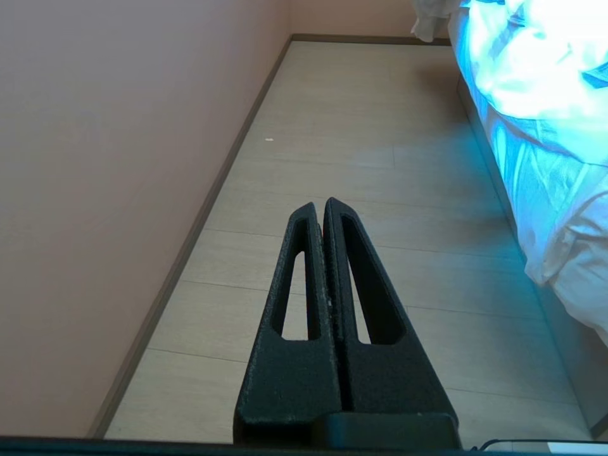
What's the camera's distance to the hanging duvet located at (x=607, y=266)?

~49.5 centimetres

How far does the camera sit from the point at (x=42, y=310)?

~56.6 centimetres

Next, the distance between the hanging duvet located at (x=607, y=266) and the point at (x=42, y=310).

~73.2 centimetres

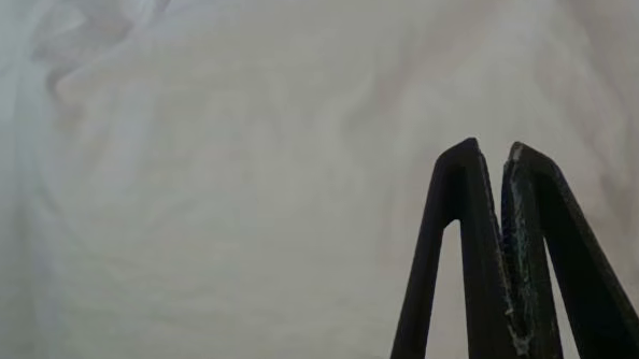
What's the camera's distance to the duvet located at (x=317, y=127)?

~35.6 centimetres

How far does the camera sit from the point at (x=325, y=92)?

~36.7 centimetres

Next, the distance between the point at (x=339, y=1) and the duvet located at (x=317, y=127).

~8.7 centimetres

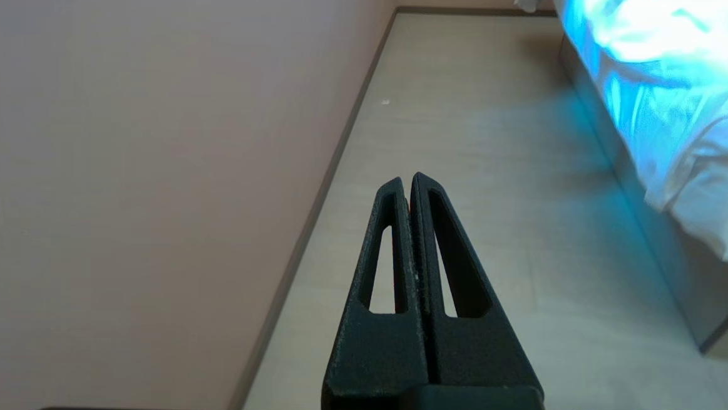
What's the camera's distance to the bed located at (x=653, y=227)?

~100.3 centimetres

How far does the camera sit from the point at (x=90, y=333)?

~40.7 centimetres

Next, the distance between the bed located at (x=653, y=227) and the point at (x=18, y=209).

~120.9 centimetres

